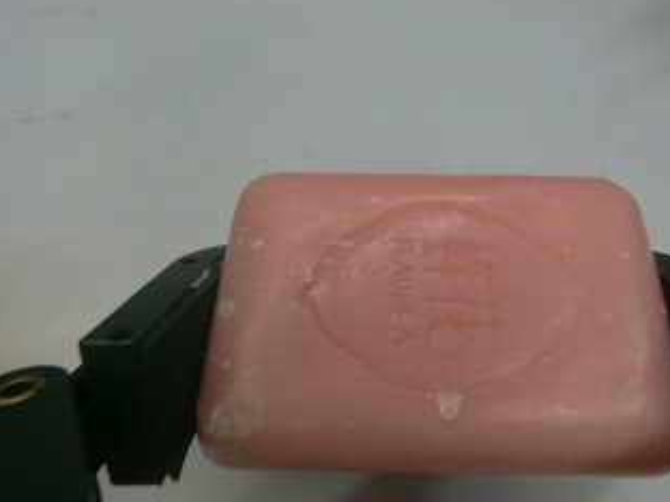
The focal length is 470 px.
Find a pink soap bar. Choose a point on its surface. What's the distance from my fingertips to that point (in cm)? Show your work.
Where the fingertips would meet: pixel (420, 275), depth ~ 11.4 cm
Pink soap bar: pixel (441, 340), depth ~ 7.0 cm
Ahead = object depth - fingertip depth = 7.0 - 11.4 = -4.4 cm
Right of the fingertips ~ 0.0 cm
Down from the fingertips ~ 0.7 cm
Total distance = sqrt(ahead**2 + right**2 + down**2) = sqrt((-4.4)**2 + 0.0**2 + 0.7**2) = 4.5 cm
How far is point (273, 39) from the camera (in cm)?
21.3
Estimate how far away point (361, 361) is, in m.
0.069
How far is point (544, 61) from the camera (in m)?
0.212
